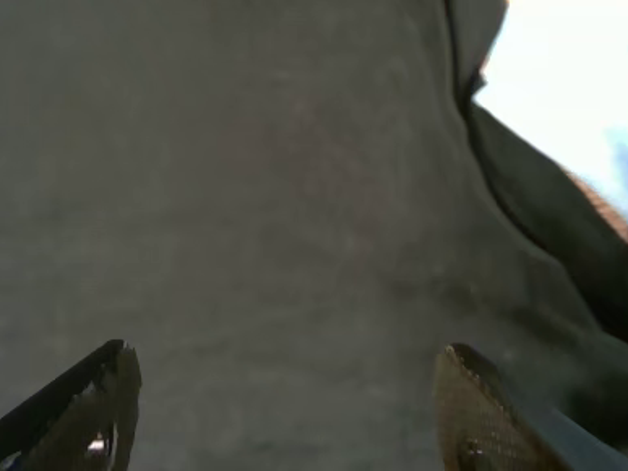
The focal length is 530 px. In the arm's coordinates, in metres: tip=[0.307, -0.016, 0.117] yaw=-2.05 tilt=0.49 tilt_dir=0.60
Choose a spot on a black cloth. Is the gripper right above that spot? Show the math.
Black cloth: pixel (132, 146)
Going straight down, the gripper lands at: (421, 208)
Error right in the image ≈ -0.146 m
Error up in the image ≈ 0.013 m
Image right, in the arm's axes = (cos(yaw), sin(yaw)) = (cos(-2.05), sin(-2.05)) = (-0.461, -0.887)
Image up, in the arm's axes = (-sin(yaw), cos(yaw)) = (0.887, -0.461)
Move = error right × image right + error up × image up = -0.146 × (-0.461, -0.887) + 0.013 × (0.887, -0.461) = (0.079, 0.124) m
New position = tip + move = (0.307, -0.016) + (0.079, 0.124) = (0.386, 0.108) m
Length of the move = √(0.079² + 0.124²) = 0.147 m
Lined up (within 0.02 m)? 0.147 ≥ 0.02, so no
